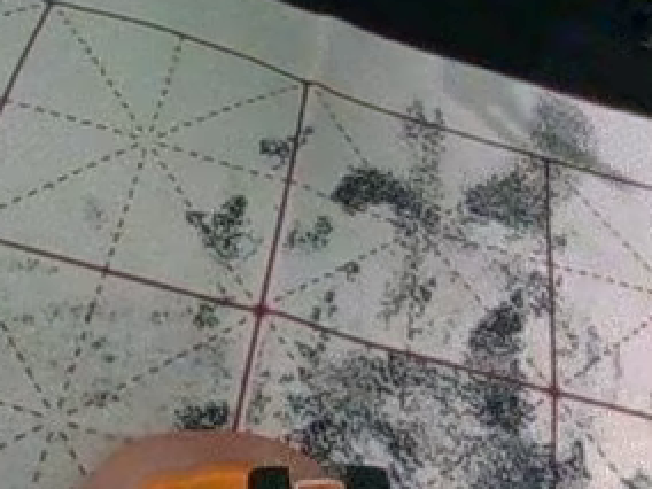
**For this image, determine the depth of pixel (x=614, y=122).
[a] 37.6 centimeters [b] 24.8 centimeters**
a

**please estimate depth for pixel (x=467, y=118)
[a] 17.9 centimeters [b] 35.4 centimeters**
b

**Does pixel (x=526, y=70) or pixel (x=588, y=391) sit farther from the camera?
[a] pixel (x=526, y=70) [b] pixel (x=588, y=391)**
a

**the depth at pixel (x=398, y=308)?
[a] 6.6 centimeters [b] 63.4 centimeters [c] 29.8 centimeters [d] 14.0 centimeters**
c

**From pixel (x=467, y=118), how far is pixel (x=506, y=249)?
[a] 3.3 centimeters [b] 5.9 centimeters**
b

